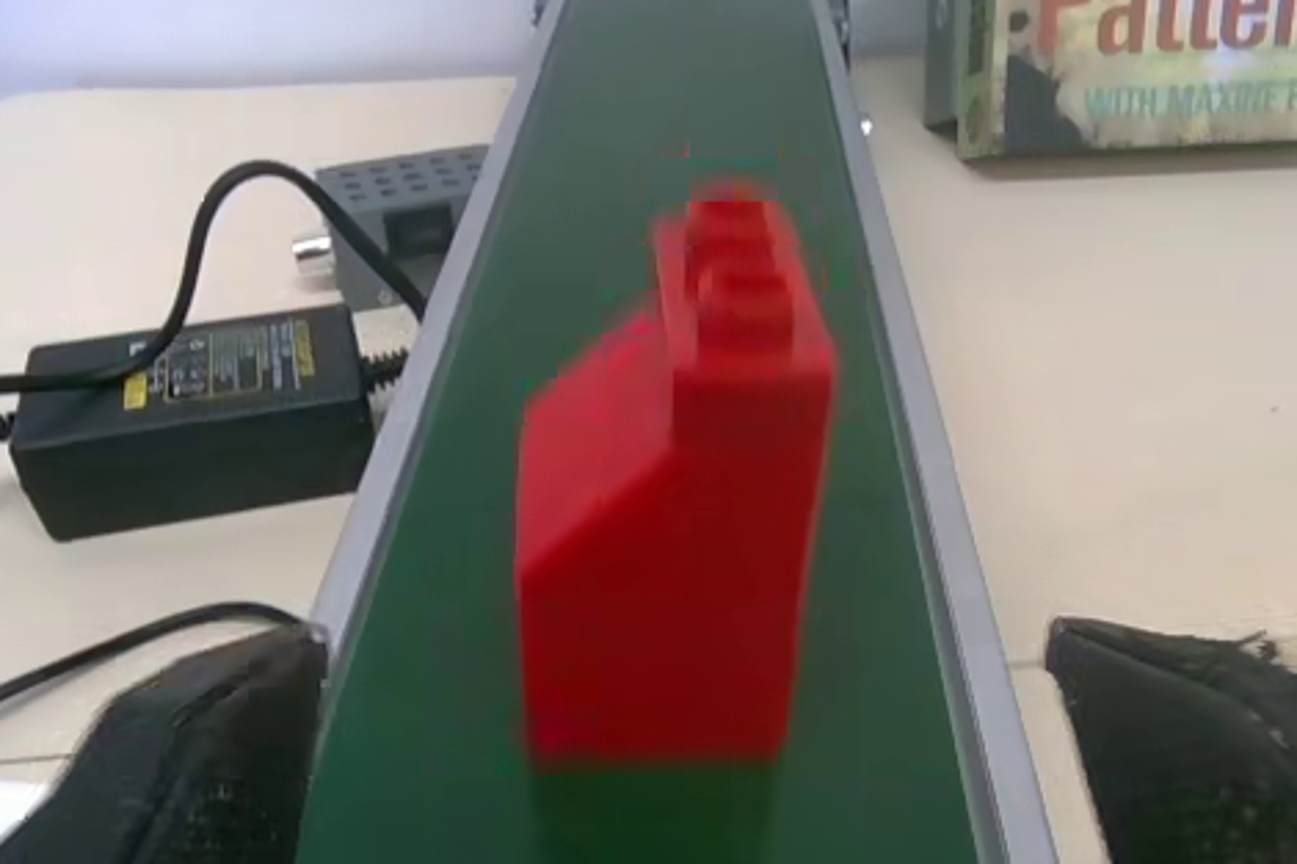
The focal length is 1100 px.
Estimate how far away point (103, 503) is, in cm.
30.3
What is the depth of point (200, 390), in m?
0.302
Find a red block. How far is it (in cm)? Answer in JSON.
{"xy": [677, 445], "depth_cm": 10.4}
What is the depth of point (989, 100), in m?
0.448
